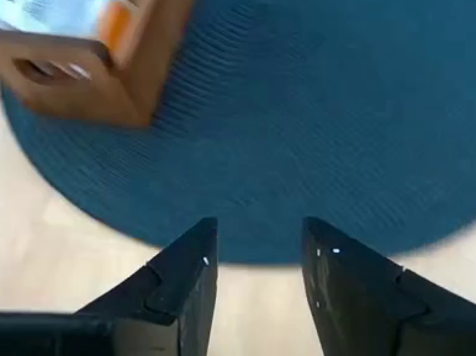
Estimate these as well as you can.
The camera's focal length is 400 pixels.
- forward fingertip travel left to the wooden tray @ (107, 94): 12 cm.
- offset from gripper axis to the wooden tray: 7 cm left and 2 cm up.
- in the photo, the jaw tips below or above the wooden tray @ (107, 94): Below.
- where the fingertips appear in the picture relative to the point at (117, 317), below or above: Above.
